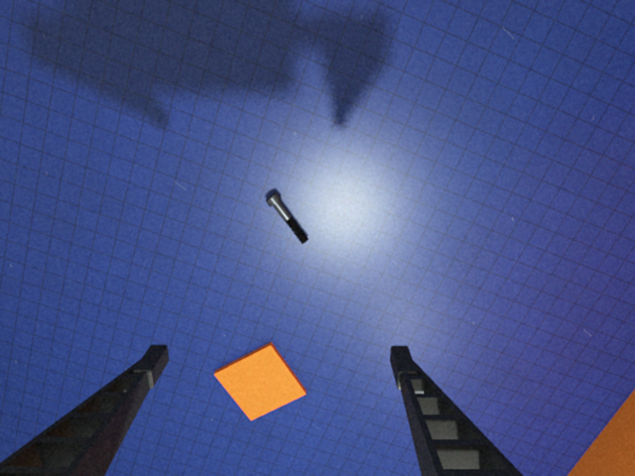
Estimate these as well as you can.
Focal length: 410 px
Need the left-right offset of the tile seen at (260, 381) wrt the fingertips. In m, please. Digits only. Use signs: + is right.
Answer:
-0.043
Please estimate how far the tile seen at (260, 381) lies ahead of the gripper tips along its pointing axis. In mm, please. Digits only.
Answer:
198
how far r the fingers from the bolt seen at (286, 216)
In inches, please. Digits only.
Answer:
7.6
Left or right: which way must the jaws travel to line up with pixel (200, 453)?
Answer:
left
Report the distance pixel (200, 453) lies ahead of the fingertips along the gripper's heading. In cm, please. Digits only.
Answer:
20.5
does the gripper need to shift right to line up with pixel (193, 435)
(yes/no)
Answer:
no
